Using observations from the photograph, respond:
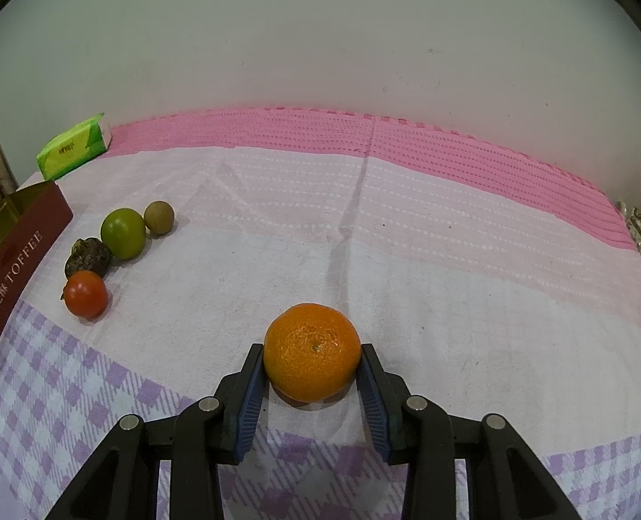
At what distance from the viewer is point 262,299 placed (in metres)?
0.145

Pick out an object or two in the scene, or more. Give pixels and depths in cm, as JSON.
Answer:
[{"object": "green fruit", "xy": [124, 233], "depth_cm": 14.8}, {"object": "red tomato", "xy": [86, 295], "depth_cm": 11.7}, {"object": "dark fruit", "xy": [88, 258], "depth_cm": 13.8}, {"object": "orange", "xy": [312, 352], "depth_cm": 9.8}, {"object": "brown fruit", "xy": [159, 218], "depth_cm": 16.9}]

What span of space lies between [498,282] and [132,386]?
0.750ft

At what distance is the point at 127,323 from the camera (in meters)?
0.130

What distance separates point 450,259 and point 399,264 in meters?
0.039

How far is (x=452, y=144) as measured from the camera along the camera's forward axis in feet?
1.002

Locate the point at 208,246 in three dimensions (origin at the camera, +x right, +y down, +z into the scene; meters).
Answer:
(-0.074, -0.010, 0.173)

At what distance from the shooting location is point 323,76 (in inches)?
12.92

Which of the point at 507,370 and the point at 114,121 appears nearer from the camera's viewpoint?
the point at 507,370

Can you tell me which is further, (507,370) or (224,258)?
(224,258)

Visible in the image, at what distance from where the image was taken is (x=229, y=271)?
0.520 feet

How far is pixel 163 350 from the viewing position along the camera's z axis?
121 millimetres

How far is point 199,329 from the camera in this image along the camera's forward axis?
0.131 m

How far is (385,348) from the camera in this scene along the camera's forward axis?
4.96 inches

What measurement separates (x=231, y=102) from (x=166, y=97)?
135 mm

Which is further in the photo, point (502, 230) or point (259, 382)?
point (502, 230)

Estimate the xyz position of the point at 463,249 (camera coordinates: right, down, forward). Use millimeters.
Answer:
(102, -9, 177)

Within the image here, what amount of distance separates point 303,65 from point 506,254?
34.9 cm
